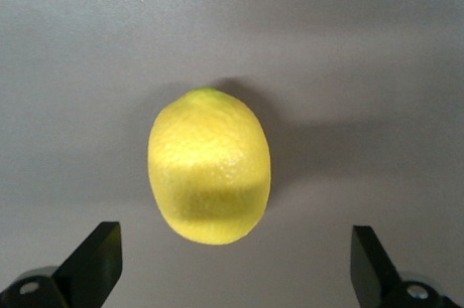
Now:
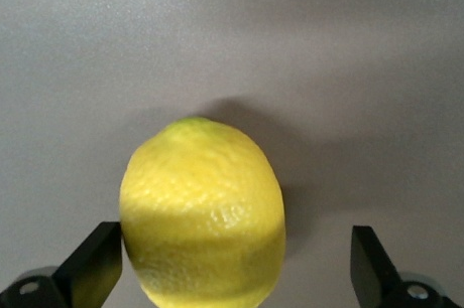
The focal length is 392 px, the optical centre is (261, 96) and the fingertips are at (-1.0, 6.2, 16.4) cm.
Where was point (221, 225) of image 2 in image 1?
[226, 163]
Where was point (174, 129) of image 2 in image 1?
[192, 95]
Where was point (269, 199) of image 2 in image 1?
[260, 148]
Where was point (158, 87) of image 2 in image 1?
[177, 65]
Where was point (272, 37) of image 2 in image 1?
[268, 32]
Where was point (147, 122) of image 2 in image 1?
[166, 93]
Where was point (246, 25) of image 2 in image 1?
[249, 21]
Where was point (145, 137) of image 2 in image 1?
[168, 102]
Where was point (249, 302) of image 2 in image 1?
[243, 224]
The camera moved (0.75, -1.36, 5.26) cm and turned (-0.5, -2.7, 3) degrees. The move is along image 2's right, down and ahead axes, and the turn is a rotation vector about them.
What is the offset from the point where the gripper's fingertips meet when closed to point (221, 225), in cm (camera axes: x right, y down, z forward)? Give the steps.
Match in image 1: (226, 163)
Lens distortion: small
Corrected for the turn = (226, 163) rotated by (0.5, 2.7, -3) degrees = (248, 161)
Parallax in y = 161 - 225 = -64 px
Pixels from centre = 161 - 96 = 65 px
Depth = (focal length * move down - pixels from centre * move ahead) / parallax = (392 * (-1.36) - 65 * 5.26) / (-64) = (-533.12 - 341.9) / (-64) = -875.02 / (-64) = 13.7 cm
Right of the camera = (x - centre x) * depth / focal length = (221 - 261) * 13.7 / 392 = -1.4 cm
Down from the camera = (y - centre y) * depth / focal length = (225 - 96) * 13.7 / 392 = 4.5 cm
Offset = (right, down, depth) - fingertips = (-1.4, 4.5, 13.7) - (-1.0, 6.2, 16.4) = (-0.4, -1.7, -2.7) cm
Between the fingers? no
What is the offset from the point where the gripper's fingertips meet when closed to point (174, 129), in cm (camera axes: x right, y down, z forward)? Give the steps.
Match in image 1: (192, 95)
Lens distortion: small
Corrected for the turn = (192, 95) rotated by (0.5, 2.7, -3) degrees = (211, 95)
Parallax in x = 211 - 174 = 37 px
Pixels from centre = 211 - 261 = -50 px
Depth = (focal length * move right - pixels from centre * move ahead) / parallax = (392 * 0.75 - (-50) * 5.26) / 37 = (294 - (-263)) / 37 = 557 / 37 = 15.1 cm
Right of the camera = (x - centre x) * depth / focal length = (174 - 261) * 15.1 / 392 = -3.4 cm
Down from the camera = (y - centre y) * depth / focal length = (129 - 96) * 15.1 / 392 = 1.3 cm
Offset = (right, down, depth) - fingertips = (-3.4, 1.3, 15.1) - (-1.0, 6.2, 16.4) = (-2.4, -4.9, -1.3) cm
Between the fingers? no
